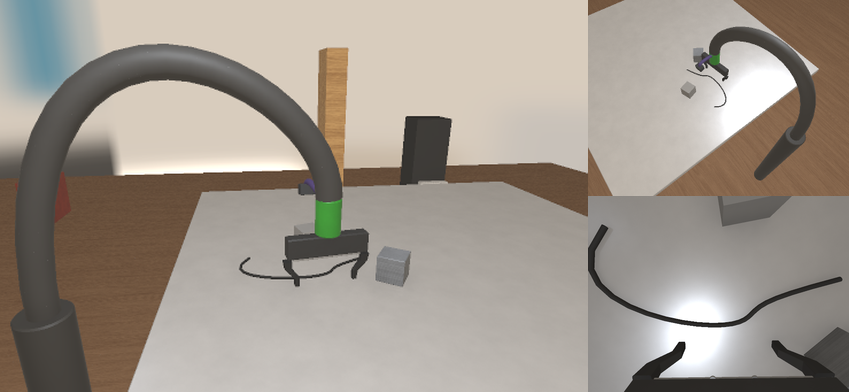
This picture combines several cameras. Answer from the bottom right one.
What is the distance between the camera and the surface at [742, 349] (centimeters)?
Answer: 17.1 centimeters
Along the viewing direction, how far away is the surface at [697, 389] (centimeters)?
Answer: 9.4 centimeters
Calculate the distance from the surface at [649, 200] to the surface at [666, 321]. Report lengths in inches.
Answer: 5.2 inches
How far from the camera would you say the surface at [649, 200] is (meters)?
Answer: 0.134 meters
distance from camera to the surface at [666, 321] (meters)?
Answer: 0.158 meters
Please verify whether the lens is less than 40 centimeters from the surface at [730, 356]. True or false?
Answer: true
